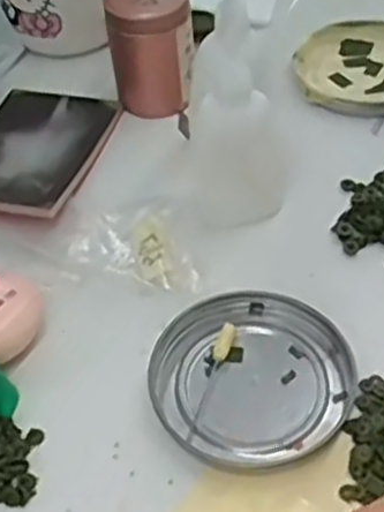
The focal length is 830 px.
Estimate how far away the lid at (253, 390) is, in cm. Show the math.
Endpoints: (146, 379), (358, 379)
Physical span ~ 8.5 cm
Span in the image = 358 - 146 = 212 px
Distance = focal length * physical span / span in the image = 830 * 8.5 / 212 = 33.3 cm
